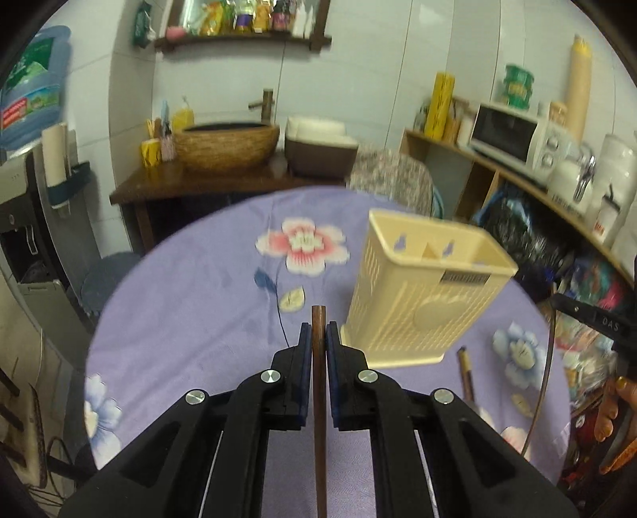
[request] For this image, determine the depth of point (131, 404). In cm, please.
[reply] 16.4 cm
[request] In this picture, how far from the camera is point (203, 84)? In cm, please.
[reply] 74.9 cm
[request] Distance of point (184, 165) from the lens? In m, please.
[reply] 0.677 m
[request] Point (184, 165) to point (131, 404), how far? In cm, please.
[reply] 75.0 cm
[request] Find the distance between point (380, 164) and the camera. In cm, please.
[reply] 76.9 cm
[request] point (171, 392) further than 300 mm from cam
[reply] no
